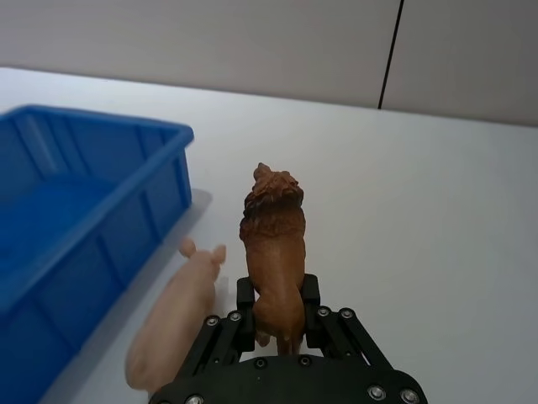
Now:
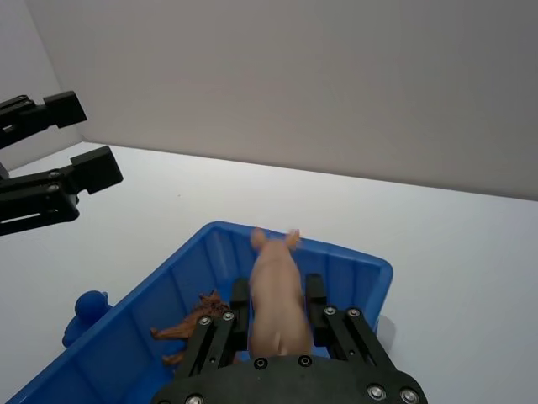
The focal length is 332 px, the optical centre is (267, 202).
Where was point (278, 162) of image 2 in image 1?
[140, 77]
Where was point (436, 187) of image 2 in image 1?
[286, 98]
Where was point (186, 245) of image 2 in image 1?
out of view
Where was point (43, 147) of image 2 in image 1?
out of view
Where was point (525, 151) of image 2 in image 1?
[351, 59]
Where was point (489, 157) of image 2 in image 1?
[325, 66]
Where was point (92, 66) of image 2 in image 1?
out of view
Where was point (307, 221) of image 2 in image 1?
hidden
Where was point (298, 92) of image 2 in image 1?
out of view
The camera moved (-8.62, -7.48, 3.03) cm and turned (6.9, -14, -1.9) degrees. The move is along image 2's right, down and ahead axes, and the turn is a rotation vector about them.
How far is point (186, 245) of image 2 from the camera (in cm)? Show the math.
In image 1: out of view, so can't triangulate
Depth by eye: about 30.2 cm
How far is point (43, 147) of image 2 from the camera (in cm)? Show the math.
In image 1: out of view, so can't triangulate
Depth by eye: about 75.0 cm
